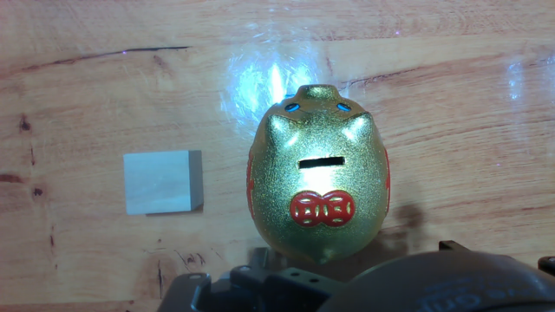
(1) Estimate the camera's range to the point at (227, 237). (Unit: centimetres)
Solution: 43.0 centimetres
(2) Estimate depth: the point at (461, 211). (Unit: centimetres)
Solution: 42.9 centimetres
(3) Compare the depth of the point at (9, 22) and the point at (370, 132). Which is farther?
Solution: the point at (9, 22)
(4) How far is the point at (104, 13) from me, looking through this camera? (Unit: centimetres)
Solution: 42.3 centimetres
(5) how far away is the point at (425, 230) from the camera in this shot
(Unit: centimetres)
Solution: 43.0 centimetres
